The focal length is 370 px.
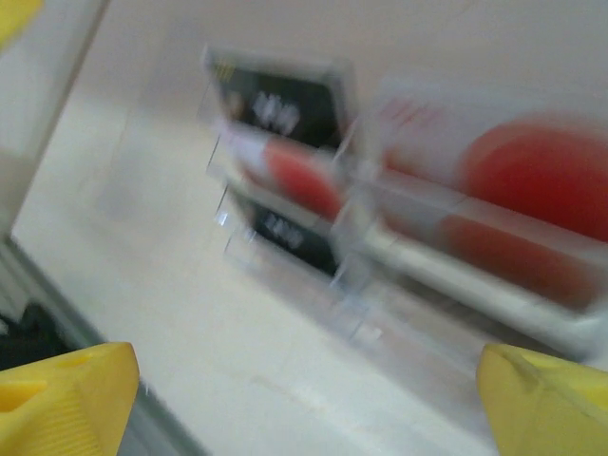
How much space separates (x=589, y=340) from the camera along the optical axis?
0.537 feet

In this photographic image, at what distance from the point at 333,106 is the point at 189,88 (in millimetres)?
289

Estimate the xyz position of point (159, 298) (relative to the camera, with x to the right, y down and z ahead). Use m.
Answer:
(-0.129, 0.064, 0.334)

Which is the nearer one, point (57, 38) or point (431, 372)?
point (431, 372)

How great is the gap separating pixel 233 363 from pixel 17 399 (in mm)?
209

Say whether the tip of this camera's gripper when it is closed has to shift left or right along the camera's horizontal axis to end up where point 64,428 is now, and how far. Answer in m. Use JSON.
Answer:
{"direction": "left", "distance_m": 0.045}

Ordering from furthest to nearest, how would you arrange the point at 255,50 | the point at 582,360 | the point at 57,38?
the point at 57,38, the point at 255,50, the point at 582,360

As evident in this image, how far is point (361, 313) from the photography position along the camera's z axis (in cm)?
22.8

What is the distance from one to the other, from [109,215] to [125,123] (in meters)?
0.115

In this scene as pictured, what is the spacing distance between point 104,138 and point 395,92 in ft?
1.240

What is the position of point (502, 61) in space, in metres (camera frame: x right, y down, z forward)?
(0.117, -0.098, 0.217)

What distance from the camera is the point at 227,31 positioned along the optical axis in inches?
14.78

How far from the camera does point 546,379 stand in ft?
0.234

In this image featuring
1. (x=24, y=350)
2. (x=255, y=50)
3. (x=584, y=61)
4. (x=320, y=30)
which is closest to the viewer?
(x=584, y=61)

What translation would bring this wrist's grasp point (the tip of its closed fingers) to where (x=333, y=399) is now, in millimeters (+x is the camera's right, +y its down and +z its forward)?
(18, 70, 130)

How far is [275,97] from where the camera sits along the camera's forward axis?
0.550ft

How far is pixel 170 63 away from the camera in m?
0.422

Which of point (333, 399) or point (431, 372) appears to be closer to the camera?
point (431, 372)

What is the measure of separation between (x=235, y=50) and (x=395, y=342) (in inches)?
11.95

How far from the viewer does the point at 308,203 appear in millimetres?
191

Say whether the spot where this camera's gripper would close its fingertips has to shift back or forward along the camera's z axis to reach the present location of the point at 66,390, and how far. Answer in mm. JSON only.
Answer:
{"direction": "back", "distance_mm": 25}

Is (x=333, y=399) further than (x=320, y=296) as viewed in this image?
No

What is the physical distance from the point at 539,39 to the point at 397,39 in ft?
0.290

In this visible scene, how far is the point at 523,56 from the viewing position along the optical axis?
0.211 meters

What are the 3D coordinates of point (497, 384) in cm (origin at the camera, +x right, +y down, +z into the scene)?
(4.5, 3.6, 8.6)

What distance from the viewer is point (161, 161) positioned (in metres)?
0.383

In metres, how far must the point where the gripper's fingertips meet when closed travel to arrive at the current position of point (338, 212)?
0.093
